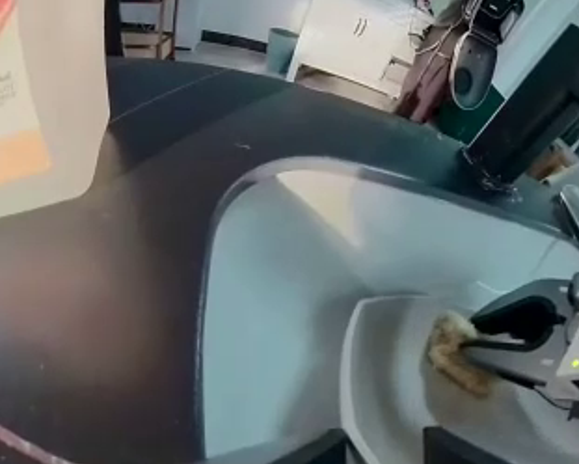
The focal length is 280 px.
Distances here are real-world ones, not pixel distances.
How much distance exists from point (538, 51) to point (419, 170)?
9.975 ft

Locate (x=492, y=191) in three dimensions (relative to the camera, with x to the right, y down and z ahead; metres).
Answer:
(0.180, -0.045, 0.214)

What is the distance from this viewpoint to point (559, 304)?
13.9cm

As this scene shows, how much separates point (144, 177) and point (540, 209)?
1.149ft

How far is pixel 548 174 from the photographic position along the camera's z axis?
187.6cm

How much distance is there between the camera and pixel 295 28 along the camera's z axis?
1929 mm

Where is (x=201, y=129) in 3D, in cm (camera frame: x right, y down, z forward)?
(-5.2, -5.9, 16.9)

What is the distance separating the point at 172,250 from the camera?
0.12m

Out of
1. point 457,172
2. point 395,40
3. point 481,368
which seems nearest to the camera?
point 481,368

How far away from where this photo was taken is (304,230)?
184 mm

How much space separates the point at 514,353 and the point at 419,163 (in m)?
0.17

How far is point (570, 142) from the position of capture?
7.497 ft

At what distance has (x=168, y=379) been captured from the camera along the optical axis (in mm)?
90

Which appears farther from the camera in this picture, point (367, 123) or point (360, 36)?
point (360, 36)

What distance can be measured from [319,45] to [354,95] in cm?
45.5

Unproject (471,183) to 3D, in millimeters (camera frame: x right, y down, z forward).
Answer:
(154, -49, 212)

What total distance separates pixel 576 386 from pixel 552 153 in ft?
9.54

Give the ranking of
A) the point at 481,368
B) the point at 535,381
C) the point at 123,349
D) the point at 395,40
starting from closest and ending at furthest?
1. the point at 123,349
2. the point at 535,381
3. the point at 481,368
4. the point at 395,40

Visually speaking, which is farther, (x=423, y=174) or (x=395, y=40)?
(x=395, y=40)

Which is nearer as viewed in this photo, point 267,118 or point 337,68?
point 267,118

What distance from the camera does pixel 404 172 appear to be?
19.2 cm

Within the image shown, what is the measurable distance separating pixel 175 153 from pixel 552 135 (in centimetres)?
27.2

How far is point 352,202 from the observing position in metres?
0.19
